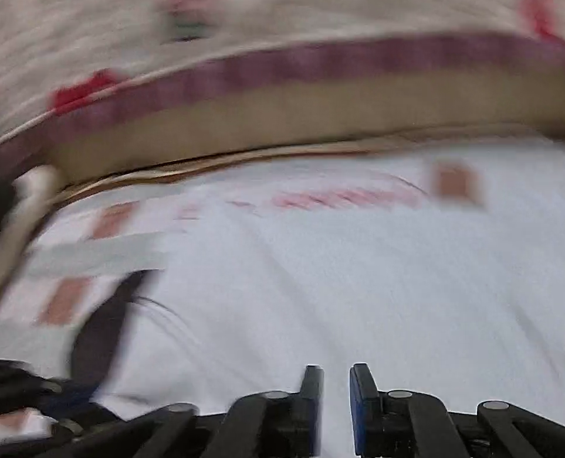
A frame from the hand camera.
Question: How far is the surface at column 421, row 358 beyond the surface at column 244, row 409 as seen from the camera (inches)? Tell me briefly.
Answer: The gap is 5.3 inches.

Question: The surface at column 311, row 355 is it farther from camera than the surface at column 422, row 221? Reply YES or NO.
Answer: NO

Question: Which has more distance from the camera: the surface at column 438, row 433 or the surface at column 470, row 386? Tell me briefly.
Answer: Probably the surface at column 470, row 386.

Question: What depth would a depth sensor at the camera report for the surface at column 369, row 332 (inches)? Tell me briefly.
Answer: That's 9.6 inches.

